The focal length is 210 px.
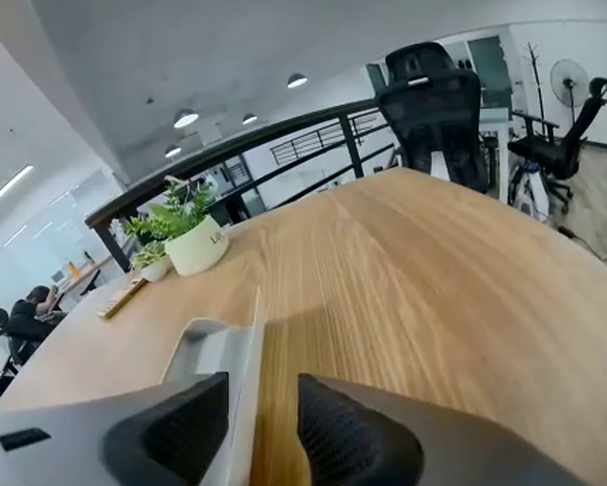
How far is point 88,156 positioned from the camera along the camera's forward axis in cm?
302.9

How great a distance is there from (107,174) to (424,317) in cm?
551.7

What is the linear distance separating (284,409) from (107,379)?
9.82 inches

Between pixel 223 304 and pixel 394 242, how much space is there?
0.221 m

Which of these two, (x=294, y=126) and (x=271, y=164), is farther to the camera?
(x=271, y=164)

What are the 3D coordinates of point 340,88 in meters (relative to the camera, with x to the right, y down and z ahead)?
(1.187, -4.461, 5.635)

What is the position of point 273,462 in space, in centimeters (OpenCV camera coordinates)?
(-1.2, 12.6, 8.5)

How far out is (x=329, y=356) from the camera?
0.477 feet

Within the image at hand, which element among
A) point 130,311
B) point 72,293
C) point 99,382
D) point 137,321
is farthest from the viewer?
point 72,293

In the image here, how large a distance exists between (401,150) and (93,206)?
5700 mm

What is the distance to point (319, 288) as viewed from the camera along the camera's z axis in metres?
0.218

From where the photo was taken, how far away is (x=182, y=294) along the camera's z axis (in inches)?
11.96

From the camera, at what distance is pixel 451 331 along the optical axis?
13.2 centimetres

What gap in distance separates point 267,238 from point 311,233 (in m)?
0.091

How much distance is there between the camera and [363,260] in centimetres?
23.9

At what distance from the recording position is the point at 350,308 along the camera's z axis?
0.598 feet

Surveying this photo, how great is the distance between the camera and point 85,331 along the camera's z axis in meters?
0.309

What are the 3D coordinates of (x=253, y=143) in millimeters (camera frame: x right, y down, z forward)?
(-235, -499, 1002)

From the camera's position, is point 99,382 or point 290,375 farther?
point 99,382

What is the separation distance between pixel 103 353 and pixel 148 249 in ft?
0.763

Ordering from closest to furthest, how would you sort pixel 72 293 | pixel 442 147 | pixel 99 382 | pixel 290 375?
1. pixel 290 375
2. pixel 99 382
3. pixel 442 147
4. pixel 72 293

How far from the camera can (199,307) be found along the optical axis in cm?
25.6

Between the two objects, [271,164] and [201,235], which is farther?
[271,164]
